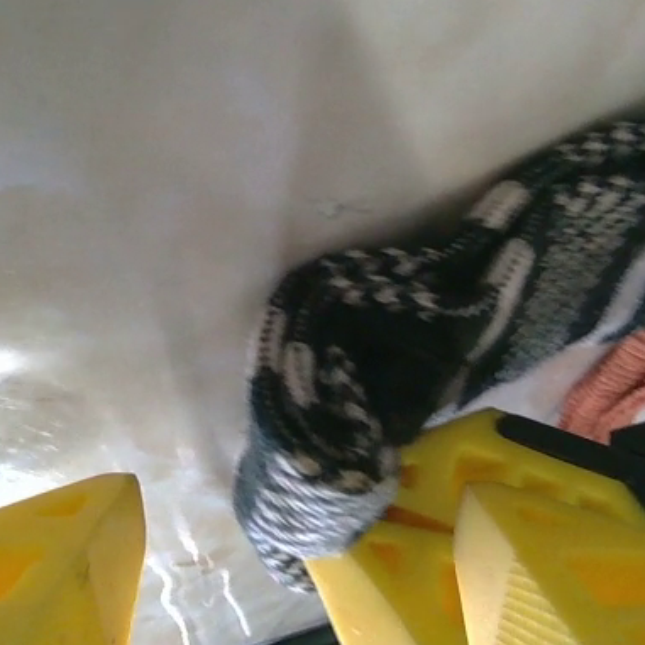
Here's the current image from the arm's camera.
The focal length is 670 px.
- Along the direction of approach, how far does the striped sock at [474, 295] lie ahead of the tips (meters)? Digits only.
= 0.023
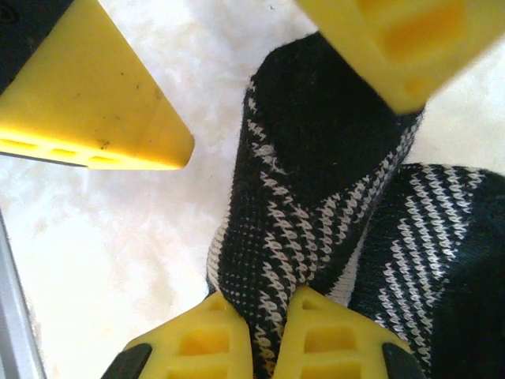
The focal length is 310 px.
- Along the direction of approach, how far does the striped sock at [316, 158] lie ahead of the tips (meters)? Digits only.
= 0.007
